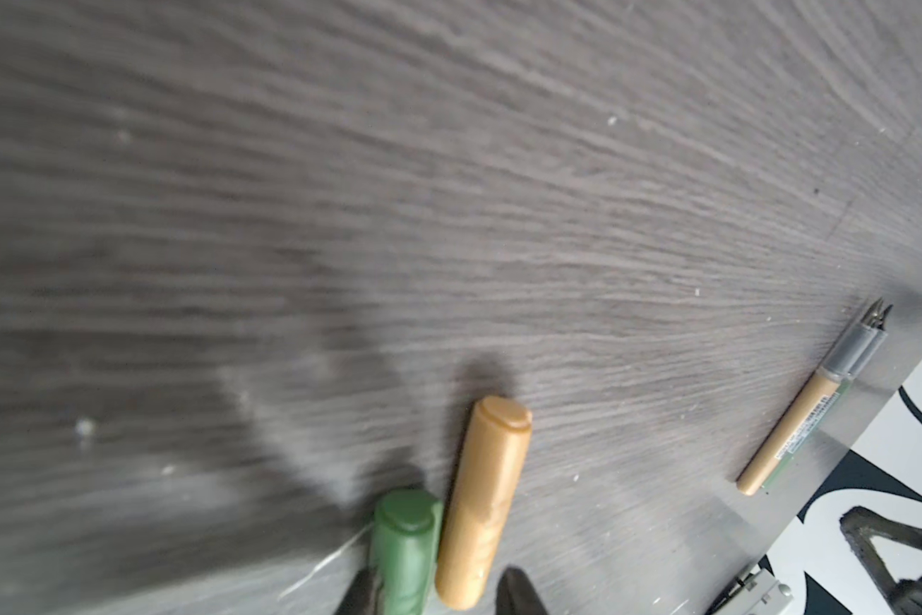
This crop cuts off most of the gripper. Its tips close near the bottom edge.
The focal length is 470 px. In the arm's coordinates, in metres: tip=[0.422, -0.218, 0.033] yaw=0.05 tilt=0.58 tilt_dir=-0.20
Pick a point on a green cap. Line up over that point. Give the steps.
Green cap: pixel (406, 569)
Where the gripper would land: (413, 571)
Error right in the picture ≈ -0.001 m
Error up in the picture ≈ 0.002 m
Picture right, in the arm's axes = (cos(yaw), sin(yaw)) = (cos(0.05), sin(0.05)) = (0.999, 0.050)
Picture up, in the arm's axes = (-sin(yaw), cos(yaw)) = (-0.050, 0.999)
Move = error right × picture right + error up × picture up = -0.001 × (0.999, 0.050) + 0.002 × (-0.050, 0.999) = (-0.001, 0.002) m
New position = tip + move = (0.422, -0.218) + (-0.001, 0.002) = (0.421, -0.216) m
Length of the move = √((-0.001)² + 0.002²) = 0.002 m
Already lined up (within 0.02 m)? 0.002 < 0.02, so yes
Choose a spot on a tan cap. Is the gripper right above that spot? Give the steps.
Tan cap: pixel (484, 503)
Where the gripper would land: (413, 571)
Error right in the picture ≈ 0.018 m
Error up in the picture ≈ 0.010 m
Picture right, in the arm's axes = (cos(yaw), sin(yaw)) = (cos(0.05), sin(0.05)) = (0.999, 0.050)
Picture up, in the arm's axes = (-sin(yaw), cos(yaw)) = (-0.050, 0.999)
Move = error right × picture right + error up × picture up = 0.018 × (0.999, 0.050) + 0.010 × (-0.050, 0.999) = (0.017, 0.011) m
New position = tip + move = (0.422, -0.218) + (0.017, 0.011) = (0.439, -0.207) m
Length of the move = √(0.017² + 0.011²) = 0.02025 m
Lined up (within 0.02 m)? 0.02025 ≥ 0.02, so no
